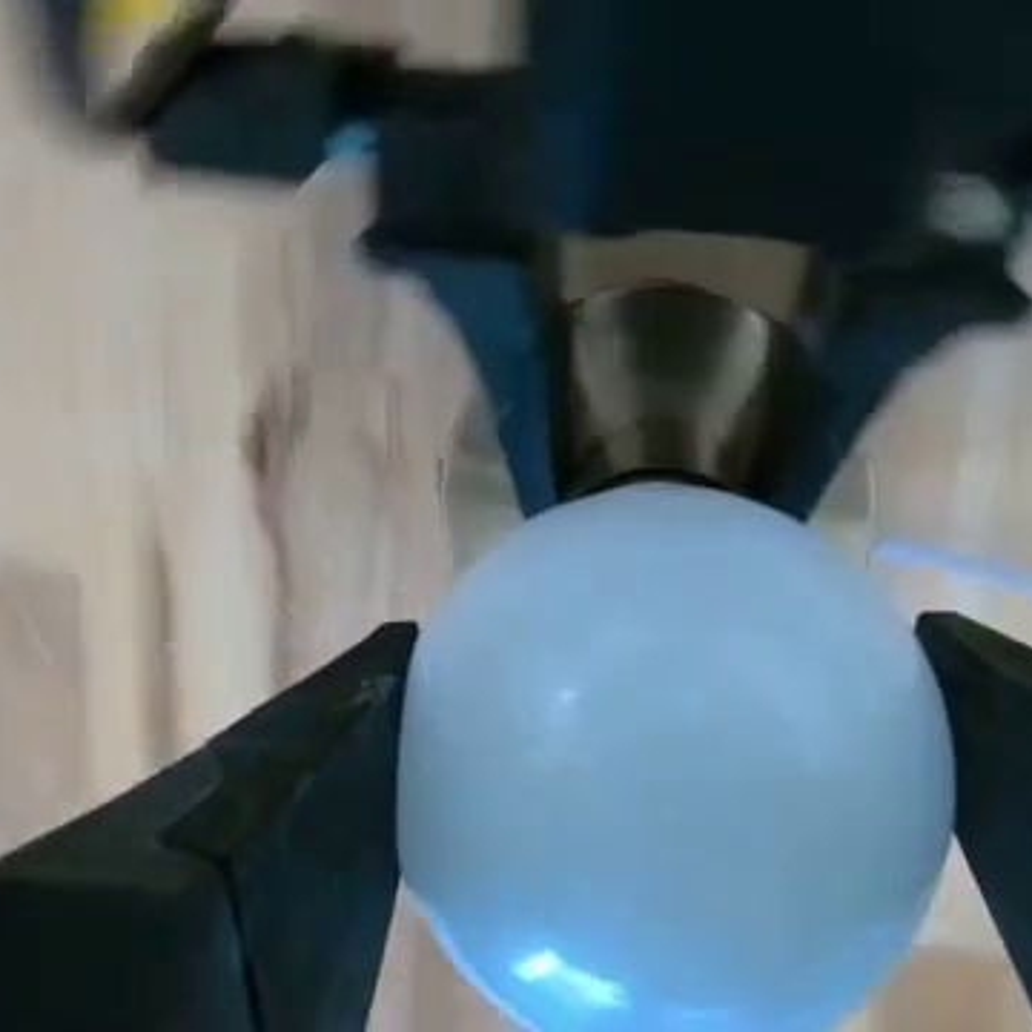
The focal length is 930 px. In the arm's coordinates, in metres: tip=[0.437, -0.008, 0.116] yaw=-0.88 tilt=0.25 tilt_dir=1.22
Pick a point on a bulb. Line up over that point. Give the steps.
Bulb: pixel (677, 749)
Where the gripper would land: (677, 675)
Offset right in the image ≈ 0.001 m
Offset up in the image ≈ 0.001 m
Image right, in the arm's axes = (cos(yaw), sin(yaw)) = (cos(-0.88), sin(-0.88)) = (0.637, -0.771)
Image up, in the arm's axes = (-sin(yaw), cos(yaw)) = (0.771, 0.637)
Move = offset right × image right + offset up × image up = 0.001 × (0.637, -0.771) + 0.001 × (0.771, 0.637) = (0.001, 0.000) m
Goal = tip + move = (0.437, -0.008) + (0.001, 0.000) = (0.438, -0.008) m
Length of the move = √(0.001² + 0.000²) = 0.001 m
Lined up already (within 0.02 m)? 0.001 < 0.02, so yes
